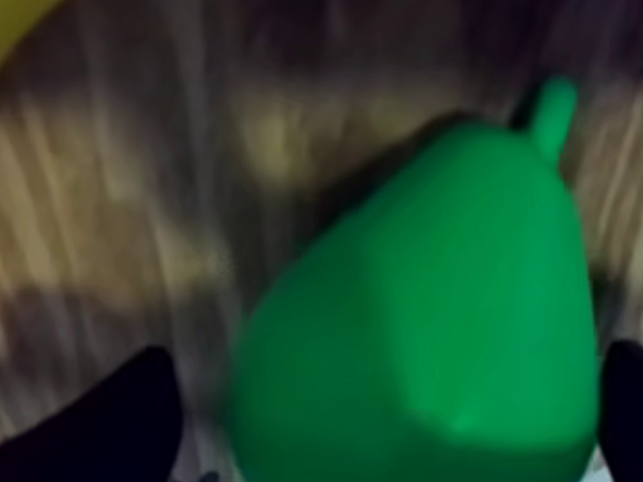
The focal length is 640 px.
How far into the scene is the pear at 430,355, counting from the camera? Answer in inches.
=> 3.8
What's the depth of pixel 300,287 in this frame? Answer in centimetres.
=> 11.2
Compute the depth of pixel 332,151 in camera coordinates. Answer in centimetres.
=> 13.5
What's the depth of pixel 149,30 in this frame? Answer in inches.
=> 4.8
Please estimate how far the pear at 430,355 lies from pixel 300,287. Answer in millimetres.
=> 27
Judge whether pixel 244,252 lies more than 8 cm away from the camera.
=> Yes.
